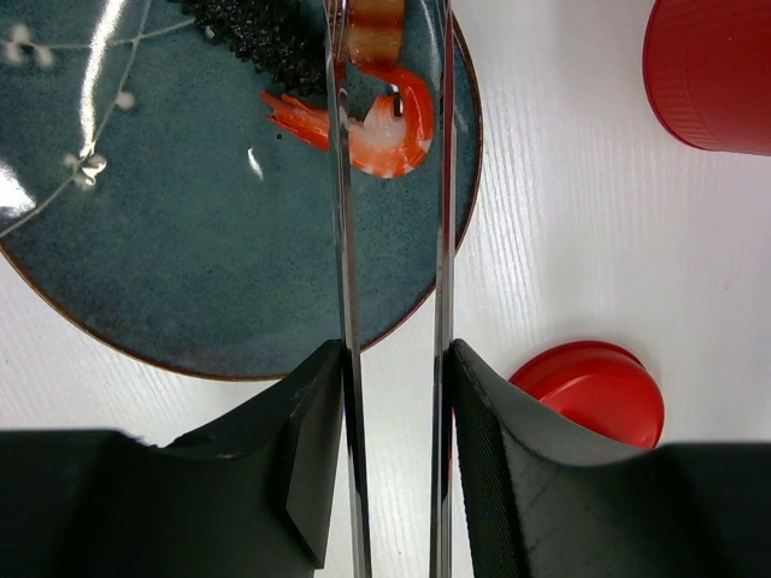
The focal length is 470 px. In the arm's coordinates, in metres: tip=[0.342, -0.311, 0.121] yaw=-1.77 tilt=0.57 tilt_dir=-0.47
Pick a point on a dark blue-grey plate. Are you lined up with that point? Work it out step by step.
Dark blue-grey plate: pixel (183, 243)
Going straight down, the gripper lands at: (366, 272)
Gap right in the image ≈ -0.086 m
Gap up in the image ≈ 0.017 m
Image right, in the arm's axes = (cos(yaw), sin(yaw)) = (cos(-1.77), sin(-1.77)) = (-0.198, -0.980)
Image up, in the arm's axes = (-sin(yaw), cos(yaw)) = (0.980, -0.198)
Move = gap right · image right + gap up · image up = -0.086 · (-0.198, -0.980) + 0.017 · (0.980, -0.198) = (0.034, 0.081) m
New position = tip + move = (0.342, -0.311) + (0.034, 0.081) = (0.376, -0.230) m
Length of the move = √(0.034² + 0.081²) = 0.088 m
Lined up (within 0.02 m)? 0.088 ≥ 0.02, so no
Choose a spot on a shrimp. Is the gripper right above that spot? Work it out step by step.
Shrimp: pixel (389, 145)
Going straight down, the gripper lands at: (366, 272)
Gap right in the image ≈ 0.010 m
Gap up in the image ≈ 0.060 m
Image right, in the arm's axes = (cos(yaw), sin(yaw)) = (cos(-1.77), sin(-1.77)) = (-0.198, -0.980)
Image up, in the arm's axes = (-sin(yaw), cos(yaw)) = (0.980, -0.198)
Move = gap right · image right + gap up · image up = 0.010 · (-0.198, -0.980) + 0.060 · (0.980, -0.198) = (0.057, -0.022) m
New position = tip + move = (0.342, -0.311) + (0.057, -0.022) = (0.399, -0.333) m
Length of the move = √(0.057² + (-0.022)²) = 0.061 m
Lined up (within 0.02 m)? 0.061 ≥ 0.02, so no
